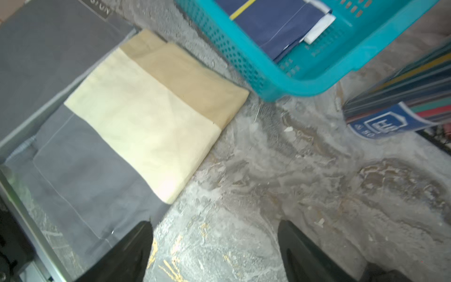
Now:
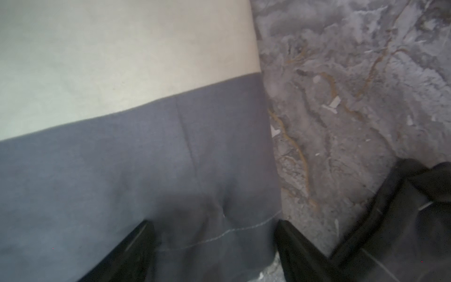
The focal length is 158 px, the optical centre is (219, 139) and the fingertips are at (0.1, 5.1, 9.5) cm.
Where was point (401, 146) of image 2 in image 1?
[368, 253]
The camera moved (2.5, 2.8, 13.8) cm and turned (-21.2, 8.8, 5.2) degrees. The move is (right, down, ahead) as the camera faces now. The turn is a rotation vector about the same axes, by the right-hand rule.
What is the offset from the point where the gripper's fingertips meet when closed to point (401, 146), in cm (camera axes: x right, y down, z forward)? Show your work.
Same point in image 1: (368, 253)
Lens distortion: small
Without the rotation = (368, 253) rotated by (21.2, -8.8, -5.2) degrees = (316, 164)
Parallax in x = 316 − 401 = -85 px
Pixels from centre = 316 − 219 = 97 px
Depth = (focal length × move right − pixels from centre × move ahead) / parallax = (158 × 2.5 − 97 × 13.8) / (-85) = (395 − 1338.6) / (-85) = -943.6 / (-85) = 11.1 cm
Right of the camera = (x − centre x) × depth / focal length = (401 − 219) × 11.1 / 158 = 12.8 cm
Down from the camera = (y − centre y) × depth / focal length = (146 − 139) × 11.1 / 158 = 0.5 cm
From the fingertips = (right, down, depth) − fingertips = (12.8, 0.5, 11.1) − (0.1, 5.1, 9.5) = (12.7, -4.6, 1.6) cm
Would the fingertips close on that exact spot? no
